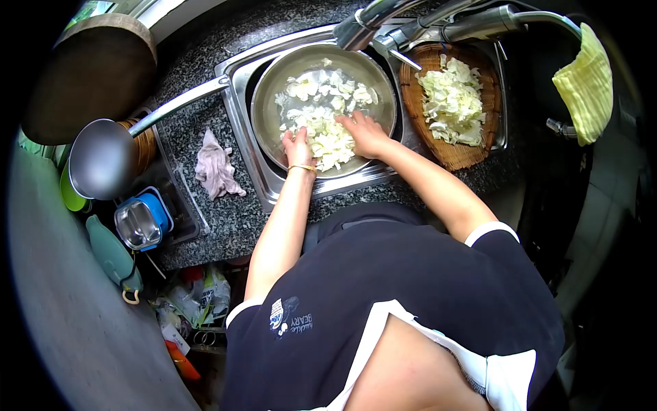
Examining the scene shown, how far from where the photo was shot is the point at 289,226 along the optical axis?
35.9cm

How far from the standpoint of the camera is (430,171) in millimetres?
324

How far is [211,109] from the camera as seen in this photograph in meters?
0.363

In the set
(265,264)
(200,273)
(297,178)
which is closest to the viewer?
(265,264)

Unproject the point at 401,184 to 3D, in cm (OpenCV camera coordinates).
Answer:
(16.5, -7.0, 48.1)

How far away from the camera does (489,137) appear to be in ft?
1.357

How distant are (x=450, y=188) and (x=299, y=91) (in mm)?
373

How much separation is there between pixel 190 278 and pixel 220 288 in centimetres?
21.4

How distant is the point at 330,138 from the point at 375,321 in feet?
1.313

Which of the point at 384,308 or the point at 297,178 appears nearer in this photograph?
the point at 384,308

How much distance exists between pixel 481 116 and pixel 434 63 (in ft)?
0.590

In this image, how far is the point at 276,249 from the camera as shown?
1.122 feet

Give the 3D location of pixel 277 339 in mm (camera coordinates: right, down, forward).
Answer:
(-52, 118, 168)

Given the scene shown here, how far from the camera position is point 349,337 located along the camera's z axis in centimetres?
16.3

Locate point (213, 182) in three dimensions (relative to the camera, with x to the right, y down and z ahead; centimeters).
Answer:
(-26.9, -7.1, 41.9)

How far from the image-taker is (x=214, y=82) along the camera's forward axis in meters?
0.301

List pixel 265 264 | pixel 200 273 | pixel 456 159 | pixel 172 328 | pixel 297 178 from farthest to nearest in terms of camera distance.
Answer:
pixel 200 273, pixel 172 328, pixel 456 159, pixel 297 178, pixel 265 264

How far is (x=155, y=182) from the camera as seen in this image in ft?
1.446

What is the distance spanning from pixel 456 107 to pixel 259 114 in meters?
0.438

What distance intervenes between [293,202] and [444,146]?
14.95 inches

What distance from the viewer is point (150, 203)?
36.3 centimetres

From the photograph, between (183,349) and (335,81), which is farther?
(183,349)
